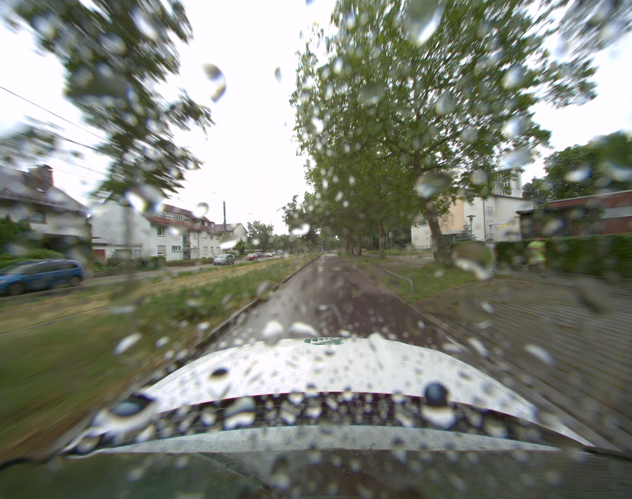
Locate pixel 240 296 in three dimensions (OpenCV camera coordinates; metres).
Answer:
(-2.29, 1.36, 6.77)

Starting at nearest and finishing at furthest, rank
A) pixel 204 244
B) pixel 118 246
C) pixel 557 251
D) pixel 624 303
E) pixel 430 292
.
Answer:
pixel 624 303
pixel 430 292
pixel 557 251
pixel 118 246
pixel 204 244

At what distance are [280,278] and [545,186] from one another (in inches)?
1782

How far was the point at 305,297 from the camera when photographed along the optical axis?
7.66m

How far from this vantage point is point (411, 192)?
17.4m

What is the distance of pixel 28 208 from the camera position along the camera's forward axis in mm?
19666

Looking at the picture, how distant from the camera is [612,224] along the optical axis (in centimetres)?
1665

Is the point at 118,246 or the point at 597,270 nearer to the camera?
the point at 597,270

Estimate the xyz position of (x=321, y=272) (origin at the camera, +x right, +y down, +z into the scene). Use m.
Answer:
(0.09, 1.58, 15.78)

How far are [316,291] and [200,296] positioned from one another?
4286mm

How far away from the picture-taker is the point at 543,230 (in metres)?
12.5

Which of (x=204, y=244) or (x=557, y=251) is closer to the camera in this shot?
(x=557, y=251)

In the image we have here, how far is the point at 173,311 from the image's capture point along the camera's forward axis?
4735mm

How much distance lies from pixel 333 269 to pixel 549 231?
1229cm

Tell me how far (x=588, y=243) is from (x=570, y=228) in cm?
429

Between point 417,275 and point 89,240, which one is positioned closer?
point 417,275

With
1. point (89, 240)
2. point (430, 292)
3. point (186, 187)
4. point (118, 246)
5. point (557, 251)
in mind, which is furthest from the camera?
point (118, 246)

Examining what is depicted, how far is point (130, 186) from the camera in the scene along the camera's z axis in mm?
3501

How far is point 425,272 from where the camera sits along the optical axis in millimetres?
11221

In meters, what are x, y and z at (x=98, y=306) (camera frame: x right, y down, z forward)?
(-7.07, 1.83, 7.54)

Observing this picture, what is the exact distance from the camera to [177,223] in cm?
3944

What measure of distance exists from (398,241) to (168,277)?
6929 cm

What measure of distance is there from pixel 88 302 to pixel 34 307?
1302 millimetres
